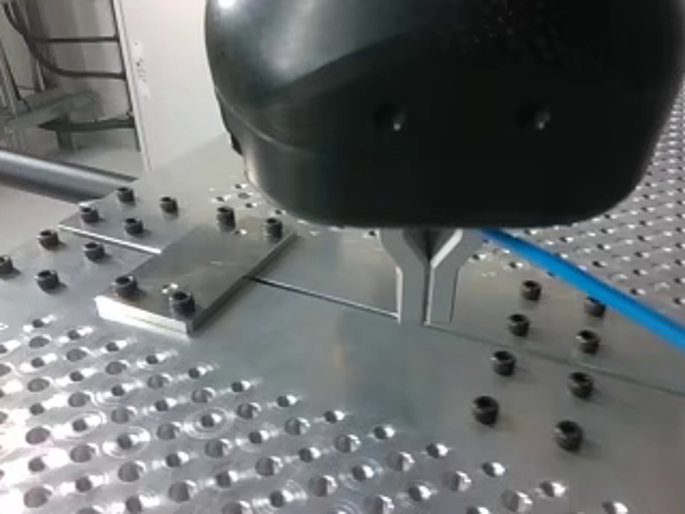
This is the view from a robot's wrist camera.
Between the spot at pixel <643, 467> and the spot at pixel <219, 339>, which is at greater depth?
the spot at pixel <219, 339>
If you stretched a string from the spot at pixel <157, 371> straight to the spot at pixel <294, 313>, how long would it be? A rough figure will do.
65 millimetres
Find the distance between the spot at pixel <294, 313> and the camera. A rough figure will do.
297 millimetres
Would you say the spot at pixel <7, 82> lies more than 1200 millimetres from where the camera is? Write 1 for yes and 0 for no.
1
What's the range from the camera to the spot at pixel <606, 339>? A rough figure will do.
281 millimetres
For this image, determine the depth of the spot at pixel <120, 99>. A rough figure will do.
2111 millimetres
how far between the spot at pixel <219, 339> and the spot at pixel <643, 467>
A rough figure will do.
173 millimetres
